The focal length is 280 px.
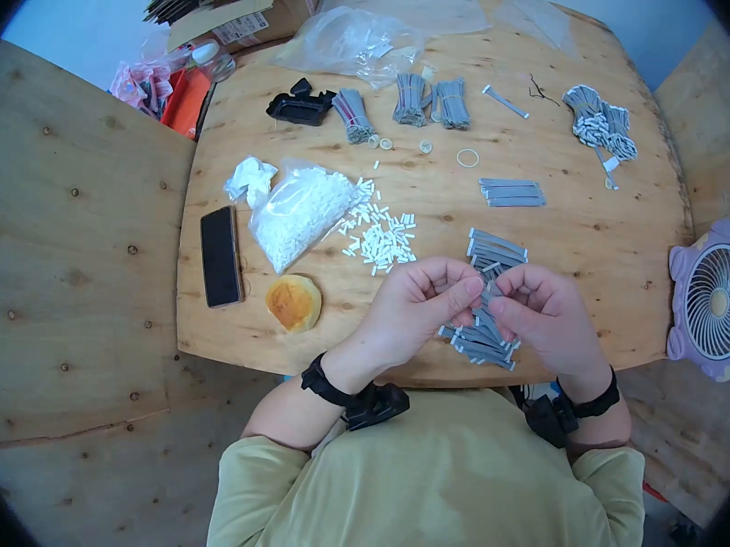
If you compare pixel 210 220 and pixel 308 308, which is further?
pixel 210 220

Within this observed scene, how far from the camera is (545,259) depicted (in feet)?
1.122

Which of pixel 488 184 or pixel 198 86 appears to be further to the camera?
pixel 198 86

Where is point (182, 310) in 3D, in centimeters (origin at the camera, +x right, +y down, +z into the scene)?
(-35.0, 7.3, 45.2)

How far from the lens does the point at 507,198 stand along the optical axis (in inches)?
13.89

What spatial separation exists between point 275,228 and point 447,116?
11.84 inches

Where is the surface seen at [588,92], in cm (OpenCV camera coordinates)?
(39.4, -31.3, 28.9)

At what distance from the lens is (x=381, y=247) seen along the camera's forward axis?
384 mm

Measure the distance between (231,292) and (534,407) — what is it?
0.433m

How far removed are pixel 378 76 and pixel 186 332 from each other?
1.933 ft

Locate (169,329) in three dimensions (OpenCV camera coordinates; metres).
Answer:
(-0.377, 0.111, 0.438)

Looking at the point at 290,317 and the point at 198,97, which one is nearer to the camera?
the point at 290,317

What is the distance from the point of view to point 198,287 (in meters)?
0.439

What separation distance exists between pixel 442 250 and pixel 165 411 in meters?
0.581

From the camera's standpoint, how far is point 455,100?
34.7 cm

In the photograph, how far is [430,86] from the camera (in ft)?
1.257

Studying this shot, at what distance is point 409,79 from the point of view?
36.1 cm

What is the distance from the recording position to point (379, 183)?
0.394 meters

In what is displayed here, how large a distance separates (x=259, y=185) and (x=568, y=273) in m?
0.487

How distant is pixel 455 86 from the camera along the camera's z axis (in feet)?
1.144

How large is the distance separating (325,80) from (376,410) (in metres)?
0.518
